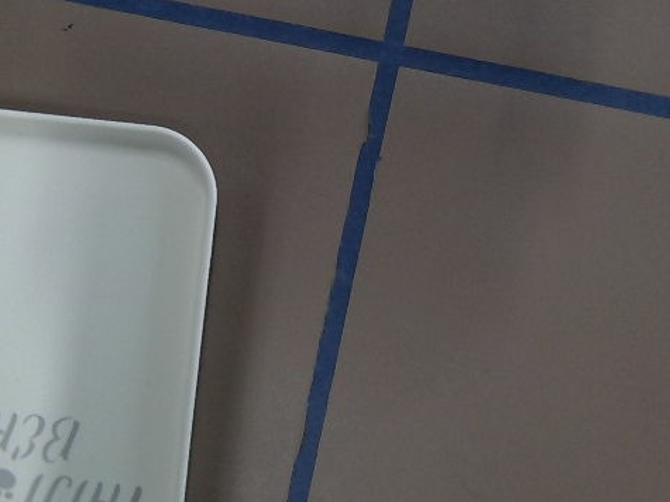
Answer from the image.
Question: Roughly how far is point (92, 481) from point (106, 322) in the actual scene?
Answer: 81 millimetres

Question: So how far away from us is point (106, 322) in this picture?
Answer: 322 millimetres

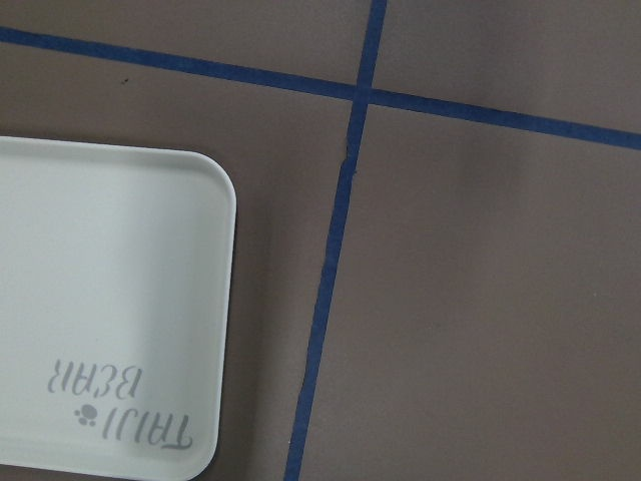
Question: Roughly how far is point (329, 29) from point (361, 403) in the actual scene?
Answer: 253 millimetres

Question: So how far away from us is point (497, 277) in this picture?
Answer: 311 millimetres

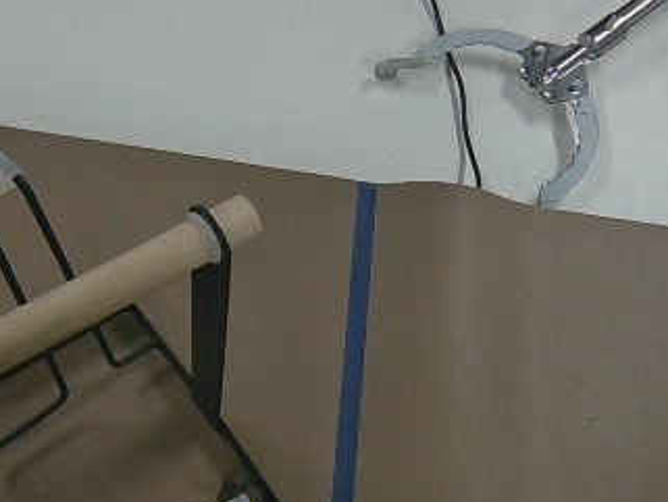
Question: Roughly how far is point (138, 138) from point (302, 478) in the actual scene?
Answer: 297 millimetres

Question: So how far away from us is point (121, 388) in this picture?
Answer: 450 millimetres

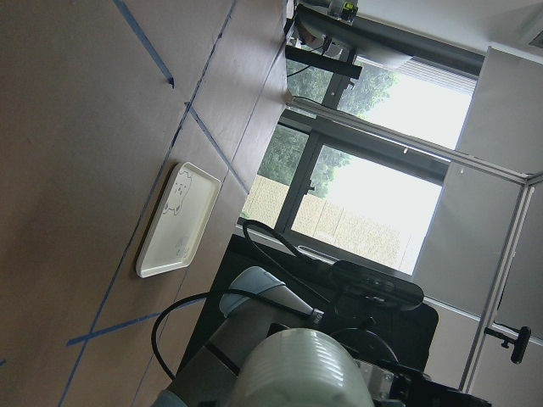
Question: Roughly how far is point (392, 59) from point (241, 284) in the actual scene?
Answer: 888 millimetres

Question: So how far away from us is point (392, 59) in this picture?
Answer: 1108 millimetres

